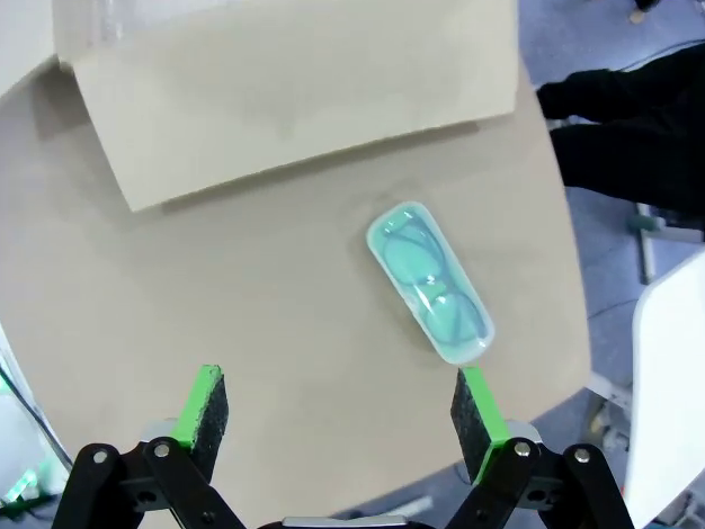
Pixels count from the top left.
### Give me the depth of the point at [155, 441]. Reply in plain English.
The estimated depth of the point at [155, 441] from the camera is 3.6 inches.

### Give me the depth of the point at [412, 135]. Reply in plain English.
The estimated depth of the point at [412, 135] from the camera is 13.9 inches.

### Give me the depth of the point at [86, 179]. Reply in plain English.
The estimated depth of the point at [86, 179] from the camera is 11.8 inches.

